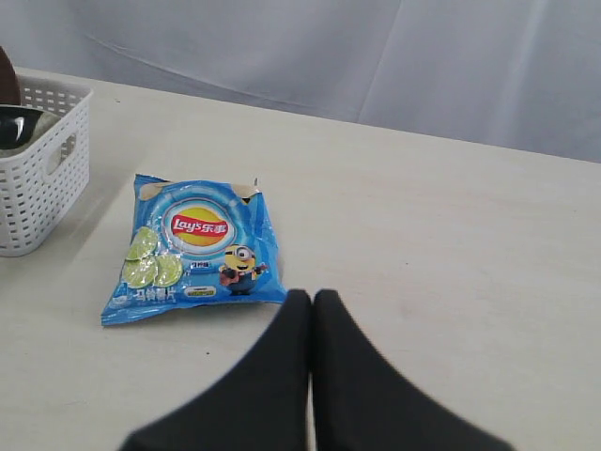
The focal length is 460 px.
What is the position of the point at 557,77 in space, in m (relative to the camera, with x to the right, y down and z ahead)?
(0.452, -0.226, 0.818)

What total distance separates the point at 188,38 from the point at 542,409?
797 millimetres

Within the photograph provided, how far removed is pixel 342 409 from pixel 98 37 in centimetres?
96.5

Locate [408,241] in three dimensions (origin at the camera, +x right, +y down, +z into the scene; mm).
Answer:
(110, 35, 470)

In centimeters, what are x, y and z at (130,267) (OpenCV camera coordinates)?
(-12.6, 4.5, 34.8)

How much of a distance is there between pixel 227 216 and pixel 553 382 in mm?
286

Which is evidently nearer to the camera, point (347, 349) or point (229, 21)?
point (347, 349)

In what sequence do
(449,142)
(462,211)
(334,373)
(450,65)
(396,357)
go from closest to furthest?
(334,373)
(396,357)
(462,211)
(449,142)
(450,65)

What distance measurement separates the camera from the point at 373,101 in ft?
2.884

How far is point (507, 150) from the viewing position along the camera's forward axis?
27.01 inches

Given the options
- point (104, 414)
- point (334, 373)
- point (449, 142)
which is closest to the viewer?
point (334, 373)

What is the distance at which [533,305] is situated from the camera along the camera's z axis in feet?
1.377

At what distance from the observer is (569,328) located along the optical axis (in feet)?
1.324

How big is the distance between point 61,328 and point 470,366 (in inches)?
11.78

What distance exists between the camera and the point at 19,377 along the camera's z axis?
0.292 meters

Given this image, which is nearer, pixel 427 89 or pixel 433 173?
pixel 433 173

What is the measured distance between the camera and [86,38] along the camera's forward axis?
2.888ft

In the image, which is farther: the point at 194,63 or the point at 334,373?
the point at 194,63

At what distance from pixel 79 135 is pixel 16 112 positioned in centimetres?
5.6

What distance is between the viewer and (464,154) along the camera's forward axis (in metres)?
0.654

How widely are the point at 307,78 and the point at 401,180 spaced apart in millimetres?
387

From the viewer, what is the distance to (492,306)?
0.410 meters

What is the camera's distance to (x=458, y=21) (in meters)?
0.793
